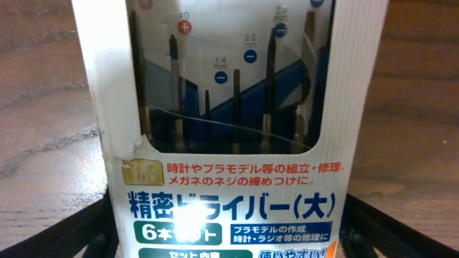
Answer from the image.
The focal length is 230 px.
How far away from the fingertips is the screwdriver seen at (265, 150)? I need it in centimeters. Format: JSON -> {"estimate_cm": 4.1}
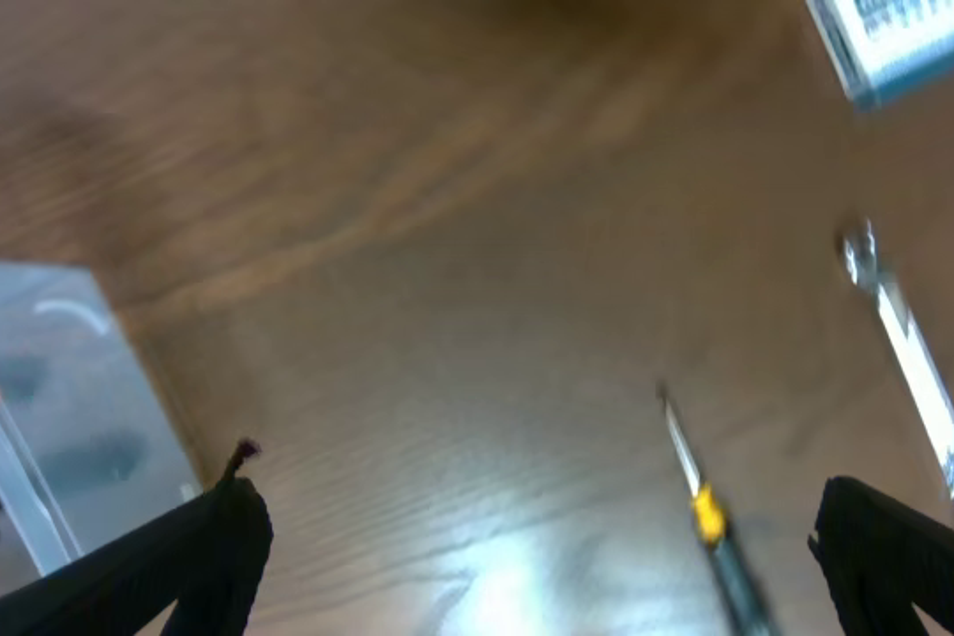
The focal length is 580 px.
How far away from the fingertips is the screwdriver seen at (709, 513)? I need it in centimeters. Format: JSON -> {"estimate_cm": 22.0}
